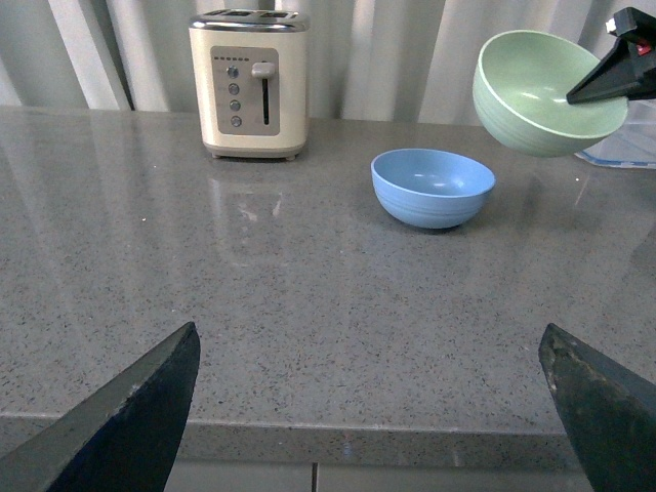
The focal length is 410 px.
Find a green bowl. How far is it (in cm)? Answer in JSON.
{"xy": [527, 72], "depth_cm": 44.0}
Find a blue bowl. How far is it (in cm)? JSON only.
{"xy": [447, 199], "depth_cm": 38.7}
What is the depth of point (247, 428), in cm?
24.3
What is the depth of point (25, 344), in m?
0.285
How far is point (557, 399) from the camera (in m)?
0.094
